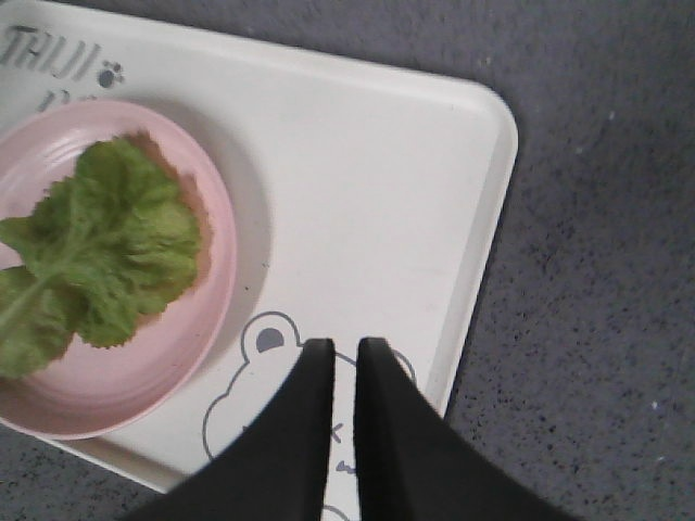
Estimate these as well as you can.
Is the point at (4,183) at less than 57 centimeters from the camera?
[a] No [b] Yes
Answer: b
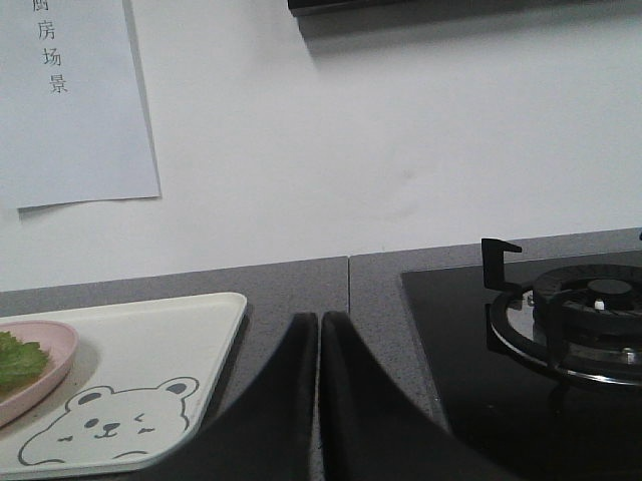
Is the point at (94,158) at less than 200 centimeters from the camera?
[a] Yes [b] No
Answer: a
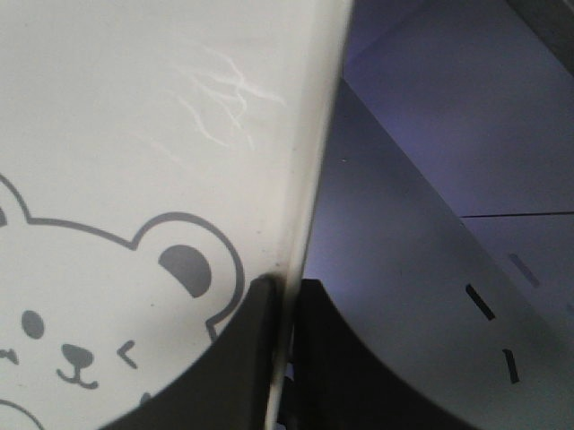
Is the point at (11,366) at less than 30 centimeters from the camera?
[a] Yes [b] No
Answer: a
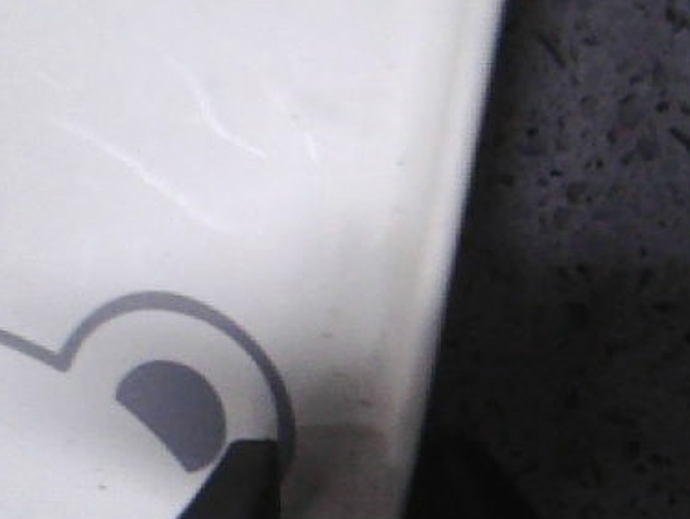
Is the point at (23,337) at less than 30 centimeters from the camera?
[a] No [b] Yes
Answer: b
